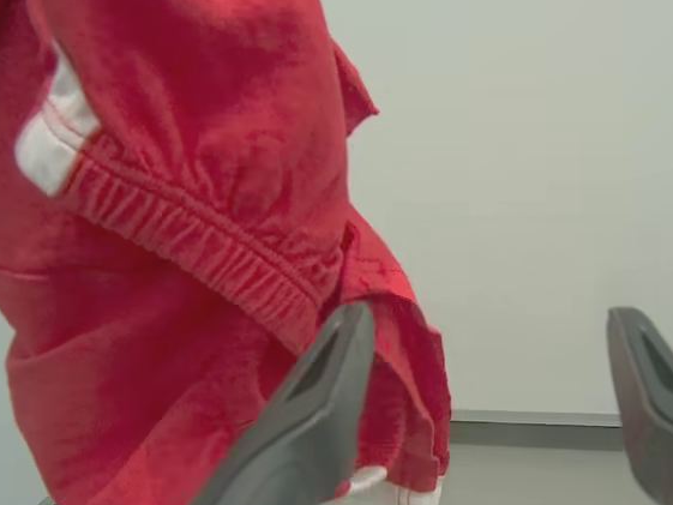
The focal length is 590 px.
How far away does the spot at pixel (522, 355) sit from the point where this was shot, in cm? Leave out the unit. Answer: 75.8
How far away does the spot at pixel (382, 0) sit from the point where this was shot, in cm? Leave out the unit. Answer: 66.9
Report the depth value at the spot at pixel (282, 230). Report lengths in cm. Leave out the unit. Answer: 16.1
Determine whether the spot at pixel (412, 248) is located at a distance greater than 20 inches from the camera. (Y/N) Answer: Y
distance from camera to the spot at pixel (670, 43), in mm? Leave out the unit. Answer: 561
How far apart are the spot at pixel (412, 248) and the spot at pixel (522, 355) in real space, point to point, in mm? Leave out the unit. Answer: 208
